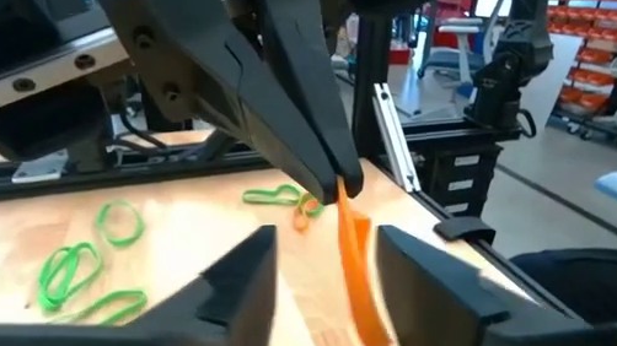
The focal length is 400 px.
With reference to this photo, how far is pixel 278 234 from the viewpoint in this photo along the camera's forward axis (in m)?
0.392

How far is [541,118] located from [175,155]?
11.302 feet

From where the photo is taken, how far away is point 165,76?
0.126 meters

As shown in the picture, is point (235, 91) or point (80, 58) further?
point (80, 58)

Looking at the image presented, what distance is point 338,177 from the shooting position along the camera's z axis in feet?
0.326

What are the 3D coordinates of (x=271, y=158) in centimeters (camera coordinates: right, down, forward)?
(-1.1, -0.4, 11.4)

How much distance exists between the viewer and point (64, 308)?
0.961 ft

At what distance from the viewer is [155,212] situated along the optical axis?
16.59 inches

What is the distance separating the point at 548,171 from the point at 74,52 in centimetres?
280.9

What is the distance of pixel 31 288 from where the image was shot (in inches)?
12.21

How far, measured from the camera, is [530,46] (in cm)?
58.5

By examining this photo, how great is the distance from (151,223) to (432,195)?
422 millimetres

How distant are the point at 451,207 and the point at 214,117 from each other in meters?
0.586

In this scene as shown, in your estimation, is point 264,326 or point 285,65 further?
point 285,65

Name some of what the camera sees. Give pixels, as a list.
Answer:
- orange rubber band (357, 277)

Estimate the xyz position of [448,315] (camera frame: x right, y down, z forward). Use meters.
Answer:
(0.024, 0.025, 0.070)

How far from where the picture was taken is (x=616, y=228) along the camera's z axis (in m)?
1.877

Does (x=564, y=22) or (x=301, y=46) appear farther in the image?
(x=564, y=22)
